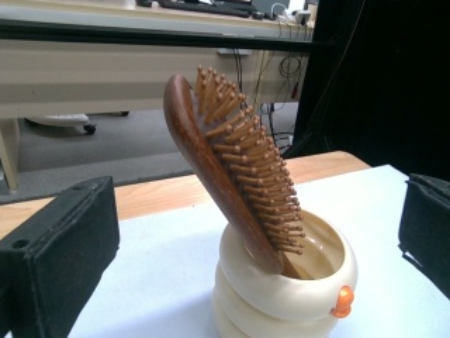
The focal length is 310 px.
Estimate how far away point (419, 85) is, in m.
1.288
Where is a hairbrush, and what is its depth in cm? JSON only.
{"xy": [231, 154], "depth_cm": 13.9}
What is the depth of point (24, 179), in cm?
135.3
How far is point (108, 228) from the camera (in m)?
0.087
